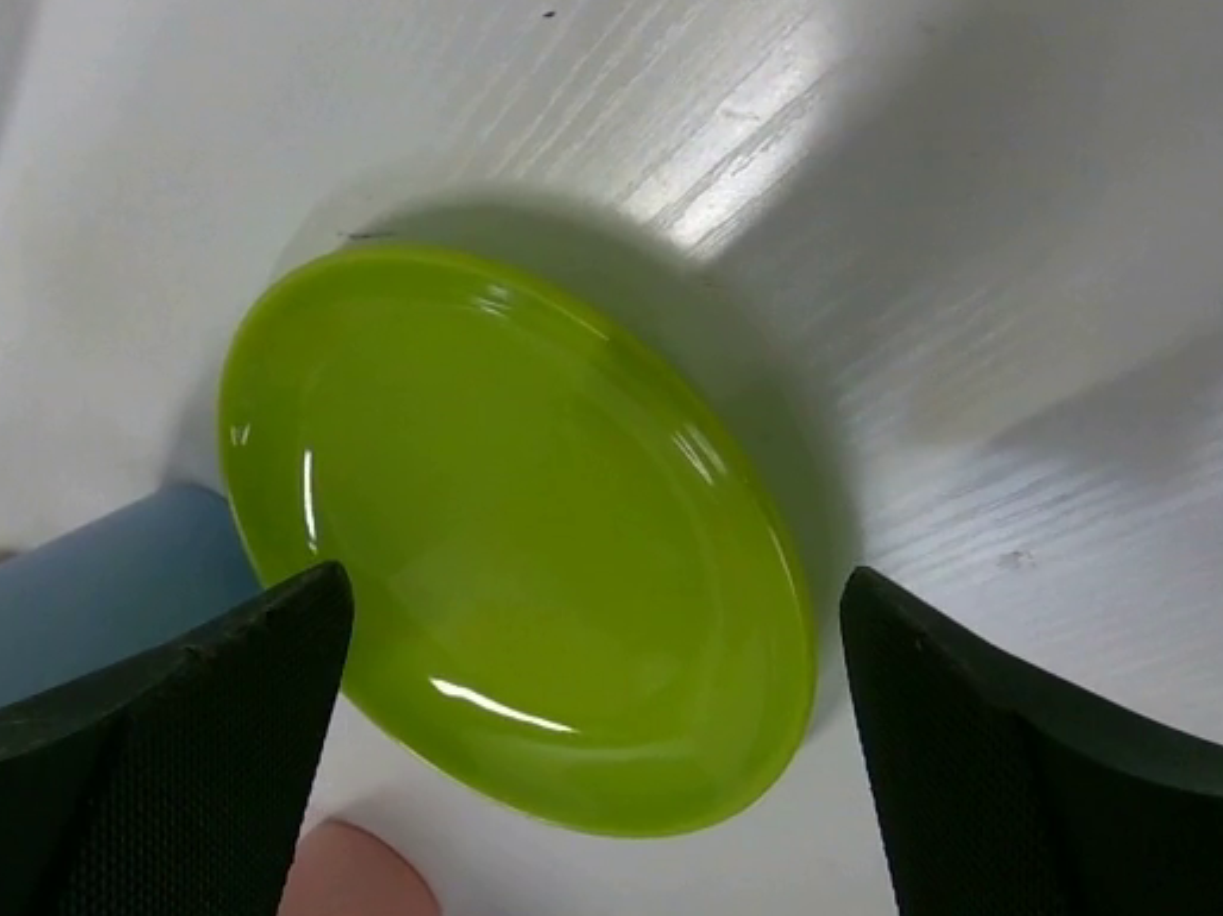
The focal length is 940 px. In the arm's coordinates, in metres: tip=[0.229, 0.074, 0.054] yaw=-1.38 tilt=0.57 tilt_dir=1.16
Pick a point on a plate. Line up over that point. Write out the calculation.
Plate: at (517, 531)
Where the gripper would land: (688, 479)
Gap right in the image: about -0.042 m
Gap up in the image: about -0.028 m
Image right, in the arm's axes = (cos(yaw), sin(yaw)) = (cos(-1.38), sin(-1.38)) = (0.190, -0.982)
Image up, in the arm's axes = (-sin(yaw), cos(yaw)) = (0.982, 0.190)
Move = gap right * image right + gap up * image up = -0.042 * (0.190, -0.982) + (-0.028) * (0.982, 0.190) = (-0.035, 0.036) m
New position = tip + move = (0.229, 0.074) + (-0.035, 0.036) = (0.194, 0.110) m
Length of the move = sqrt((-0.035)^2 + 0.036^2) = 0.050 m
Lined up to begin with (within 0.02 m)? 0.050 >= 0.02, so no
